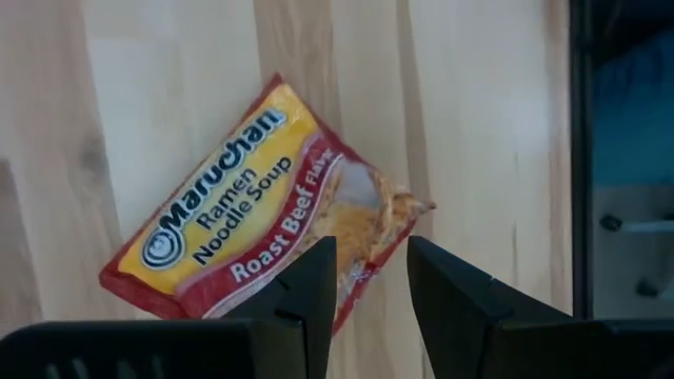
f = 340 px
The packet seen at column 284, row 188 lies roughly 7.7 centimetres from the fingertips.
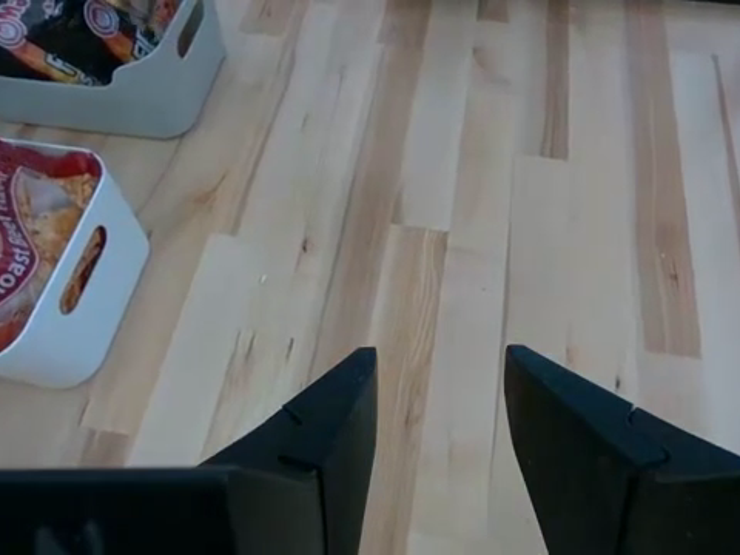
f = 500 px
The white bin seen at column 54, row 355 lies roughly 27.4 centimetres from the fingertips.
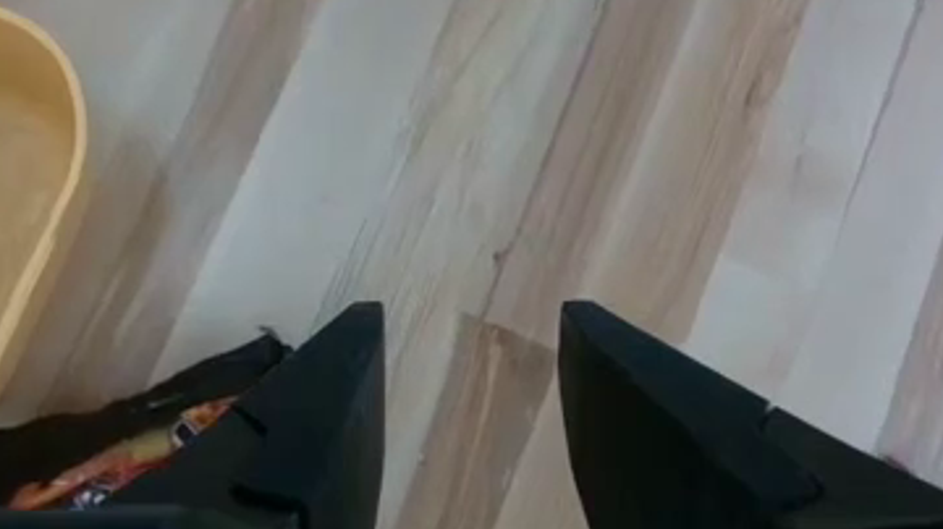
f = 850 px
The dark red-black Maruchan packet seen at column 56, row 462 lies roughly 18.5 centimetres from the fingertips.
